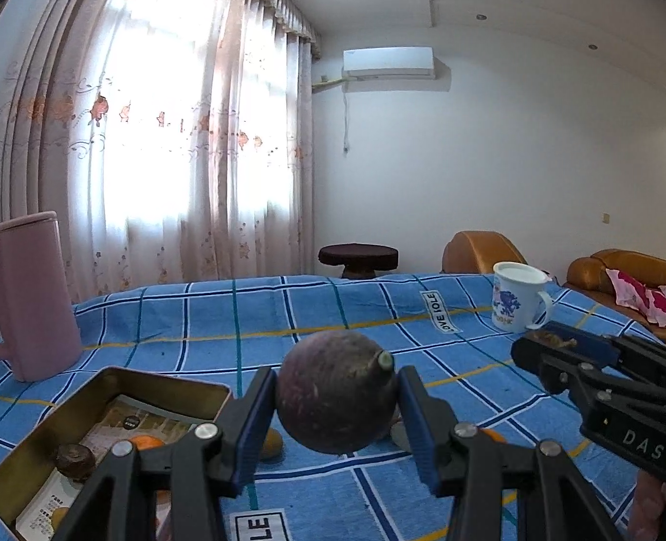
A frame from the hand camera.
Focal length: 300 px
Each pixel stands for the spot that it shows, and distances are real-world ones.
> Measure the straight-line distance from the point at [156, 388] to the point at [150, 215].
111.2 centimetres
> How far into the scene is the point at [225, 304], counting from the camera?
41.6 centimetres
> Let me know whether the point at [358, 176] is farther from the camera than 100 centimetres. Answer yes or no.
yes
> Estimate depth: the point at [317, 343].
10.8 centimetres
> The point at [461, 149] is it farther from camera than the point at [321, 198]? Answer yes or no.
no
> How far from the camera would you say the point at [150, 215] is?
108.1 centimetres
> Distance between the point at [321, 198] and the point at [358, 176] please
39.0 centimetres
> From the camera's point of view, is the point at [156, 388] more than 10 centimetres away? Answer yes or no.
yes
